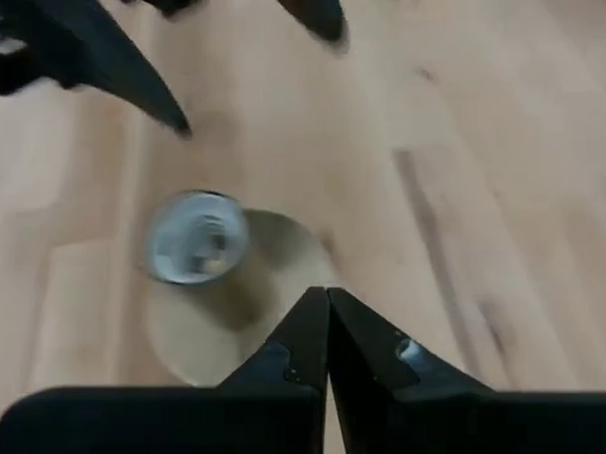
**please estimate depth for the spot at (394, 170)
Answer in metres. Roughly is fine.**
0.24

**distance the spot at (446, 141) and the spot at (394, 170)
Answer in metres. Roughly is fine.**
0.04

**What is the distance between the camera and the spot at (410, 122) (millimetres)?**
257

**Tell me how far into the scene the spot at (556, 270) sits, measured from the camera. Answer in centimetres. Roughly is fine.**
20

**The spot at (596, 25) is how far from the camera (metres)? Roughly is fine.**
0.27

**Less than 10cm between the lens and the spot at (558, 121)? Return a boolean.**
False

